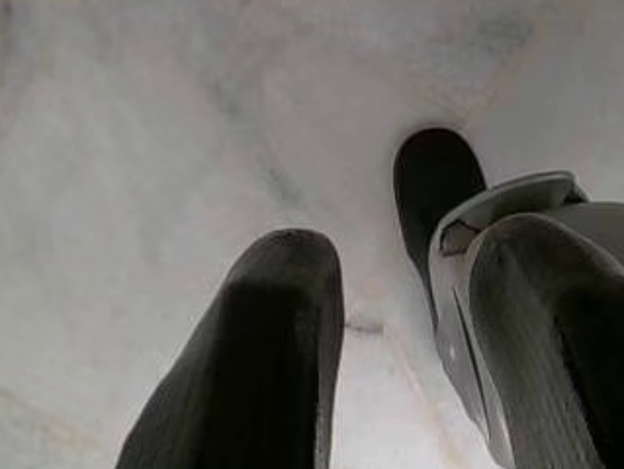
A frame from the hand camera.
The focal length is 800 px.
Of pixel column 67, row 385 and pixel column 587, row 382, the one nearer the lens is pixel column 587, row 382.
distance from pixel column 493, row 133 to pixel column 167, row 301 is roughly 30.2 cm
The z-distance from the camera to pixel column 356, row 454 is 66.8 cm.
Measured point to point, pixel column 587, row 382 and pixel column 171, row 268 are 62.1 cm apart.
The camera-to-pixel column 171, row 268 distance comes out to 67.1 cm.
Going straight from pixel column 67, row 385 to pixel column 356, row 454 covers 25.0 cm.
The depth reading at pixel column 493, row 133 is 63.6 cm.
